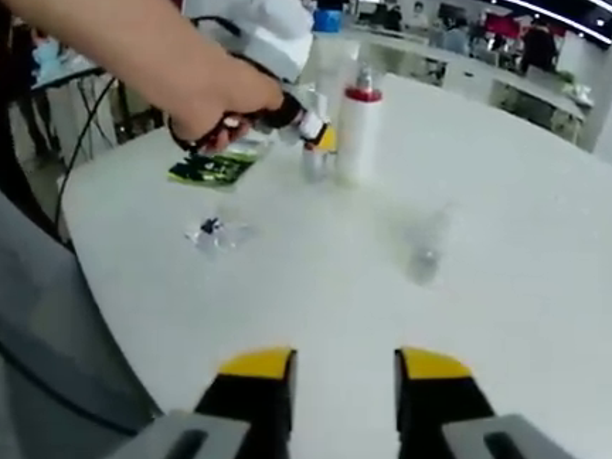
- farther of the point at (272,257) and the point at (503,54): the point at (503,54)
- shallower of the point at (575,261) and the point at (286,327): the point at (286,327)
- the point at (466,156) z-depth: 0.485 m
